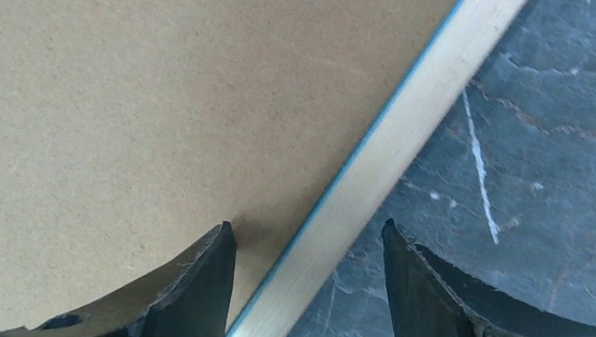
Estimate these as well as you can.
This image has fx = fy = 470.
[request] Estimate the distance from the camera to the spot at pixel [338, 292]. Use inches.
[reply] The picture puts the spot at pixel [338, 292] at a depth of 6.5 inches.
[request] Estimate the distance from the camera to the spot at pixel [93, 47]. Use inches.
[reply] The picture puts the spot at pixel [93, 47] at a depth of 5.9 inches.
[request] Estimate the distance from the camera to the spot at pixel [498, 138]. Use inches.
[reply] The picture puts the spot at pixel [498, 138] at a depth of 6.0 inches.
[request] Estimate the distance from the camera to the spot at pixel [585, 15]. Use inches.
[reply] The picture puts the spot at pixel [585, 15] at a depth of 5.7 inches.
